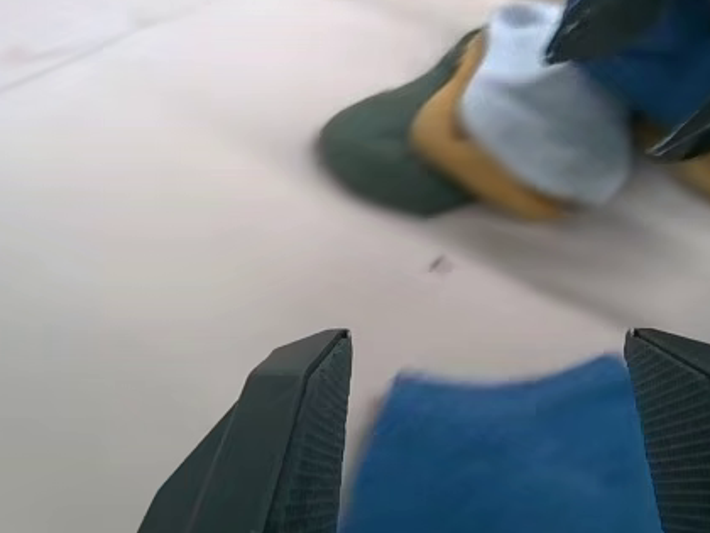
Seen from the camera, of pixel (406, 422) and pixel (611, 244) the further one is pixel (611, 244).
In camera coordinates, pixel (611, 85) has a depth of 26cm.
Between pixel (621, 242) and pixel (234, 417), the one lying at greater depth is pixel (621, 242).
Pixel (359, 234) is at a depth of 24cm.
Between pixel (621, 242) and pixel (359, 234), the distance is 10cm.
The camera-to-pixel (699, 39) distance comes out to 24cm.
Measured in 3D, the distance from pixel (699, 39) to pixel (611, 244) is 8cm.
